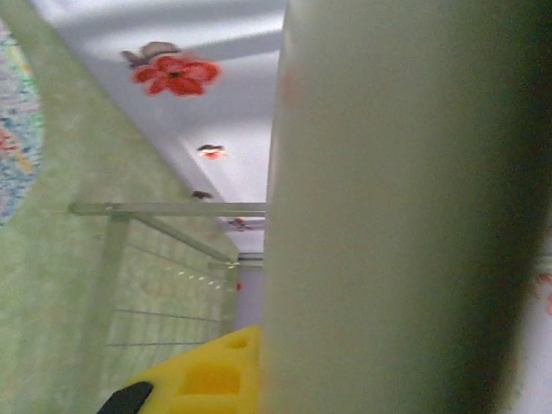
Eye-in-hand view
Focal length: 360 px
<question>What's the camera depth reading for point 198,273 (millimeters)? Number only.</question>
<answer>728</answer>
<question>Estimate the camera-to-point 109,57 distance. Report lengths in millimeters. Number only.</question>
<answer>436</answer>
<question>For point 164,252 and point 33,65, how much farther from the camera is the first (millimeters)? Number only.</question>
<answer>231</answer>
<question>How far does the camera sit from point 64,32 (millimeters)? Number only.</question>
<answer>409</answer>
